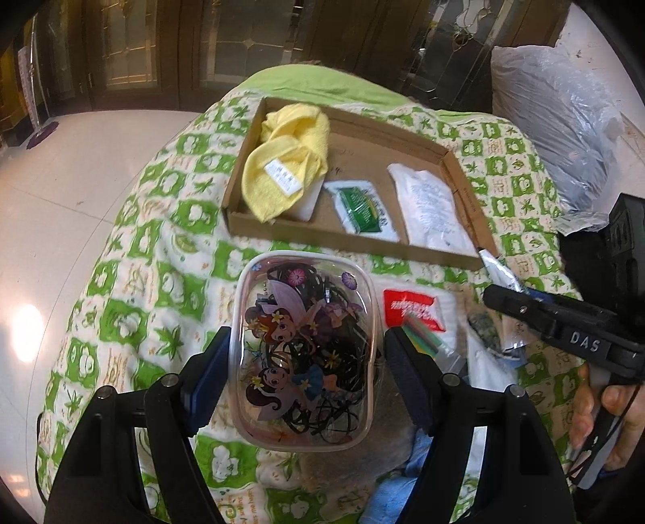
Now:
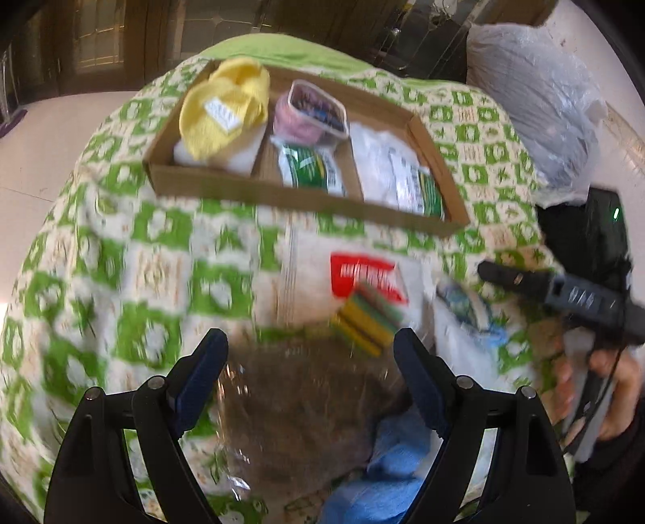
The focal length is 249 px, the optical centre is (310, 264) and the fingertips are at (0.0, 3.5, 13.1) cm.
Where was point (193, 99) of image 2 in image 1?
[254, 160]
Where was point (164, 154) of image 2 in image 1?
[236, 203]
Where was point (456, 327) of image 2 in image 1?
[484, 350]
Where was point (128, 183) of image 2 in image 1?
[201, 222]
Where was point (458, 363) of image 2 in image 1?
[485, 382]
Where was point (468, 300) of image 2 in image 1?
[494, 327]
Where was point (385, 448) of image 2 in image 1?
[422, 451]
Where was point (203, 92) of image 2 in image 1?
[263, 152]
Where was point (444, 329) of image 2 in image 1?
[475, 352]
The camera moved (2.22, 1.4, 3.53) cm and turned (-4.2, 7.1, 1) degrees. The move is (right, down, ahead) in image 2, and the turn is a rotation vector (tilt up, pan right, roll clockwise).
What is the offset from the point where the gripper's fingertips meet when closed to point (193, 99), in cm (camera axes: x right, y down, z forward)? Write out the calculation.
Same point in image 1: (254, 160)
Lens distortion: too large to triangulate
Depth by eye ≈ 13.6 cm
Right of the camera ≈ -8.5 cm
Down from the camera ≈ -11.9 cm
Offset = (right, down, depth) - fingertips = (-8.5, -11.9, 13.6) - (0.0, 3.5, 13.1) = (-8.5, -15.4, 0.5) cm
Between the fingers? no
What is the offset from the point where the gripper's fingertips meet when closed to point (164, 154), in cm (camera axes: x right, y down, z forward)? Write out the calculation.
Same point in image 1: (236, 203)
Lens distortion: too large to triangulate
Depth by eye ≈ 15.0 cm
Right of the camera ≈ -10.9 cm
Down from the camera ≈ -8.2 cm
Offset = (right, down, depth) - fingertips = (-10.9, -8.2, 15.0) - (0.0, 3.5, 13.1) = (-10.9, -11.7, 1.9) cm
Between the fingers? no
